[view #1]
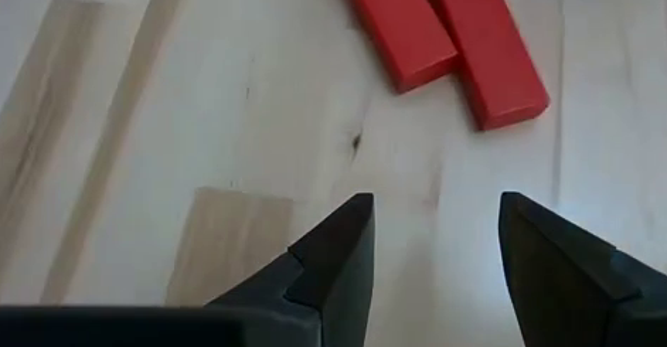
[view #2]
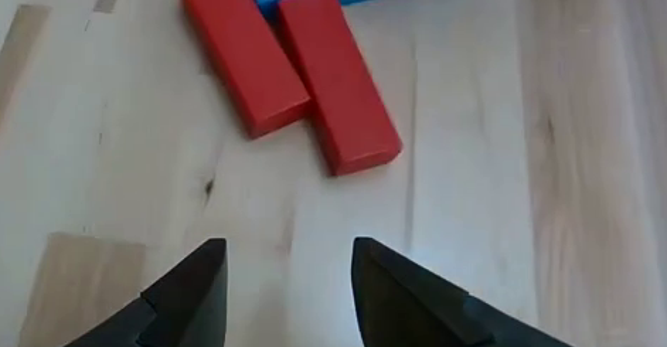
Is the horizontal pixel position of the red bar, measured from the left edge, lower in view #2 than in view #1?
yes
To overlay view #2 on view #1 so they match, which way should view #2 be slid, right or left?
right
